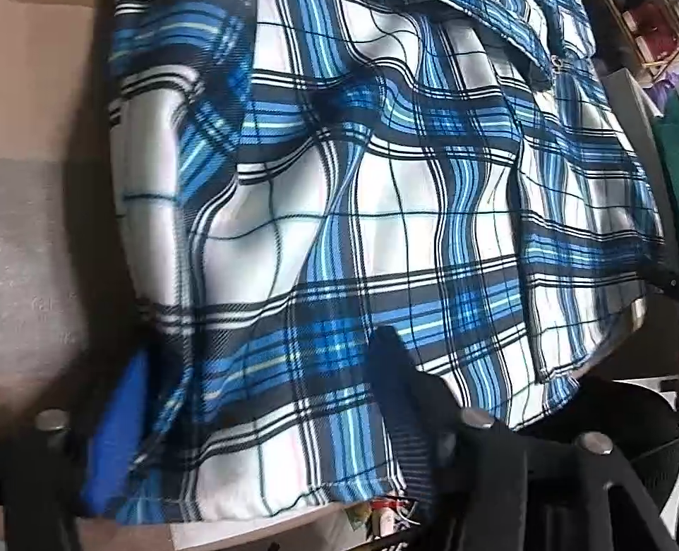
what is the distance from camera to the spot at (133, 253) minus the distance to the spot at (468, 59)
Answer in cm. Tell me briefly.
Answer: -9.8 cm.
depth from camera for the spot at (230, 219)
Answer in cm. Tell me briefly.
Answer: Looks like 11.3 cm.
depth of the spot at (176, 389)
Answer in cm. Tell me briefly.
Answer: Roughly 9.5 cm.
